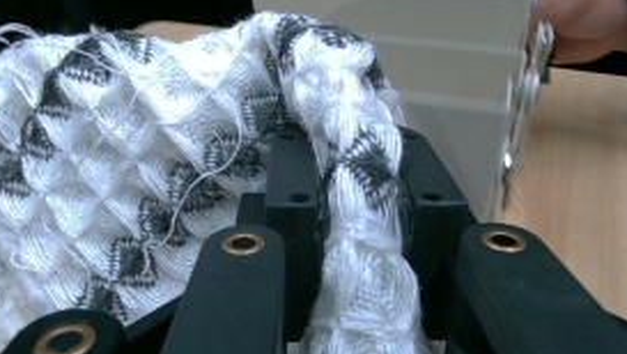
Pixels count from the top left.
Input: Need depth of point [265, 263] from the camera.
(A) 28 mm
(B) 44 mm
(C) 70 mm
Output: C
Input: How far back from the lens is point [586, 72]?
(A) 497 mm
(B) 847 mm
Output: A
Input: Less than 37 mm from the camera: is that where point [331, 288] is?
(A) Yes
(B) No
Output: B
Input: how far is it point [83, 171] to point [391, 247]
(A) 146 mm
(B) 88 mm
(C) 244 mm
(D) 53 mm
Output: B
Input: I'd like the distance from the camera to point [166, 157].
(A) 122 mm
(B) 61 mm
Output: A
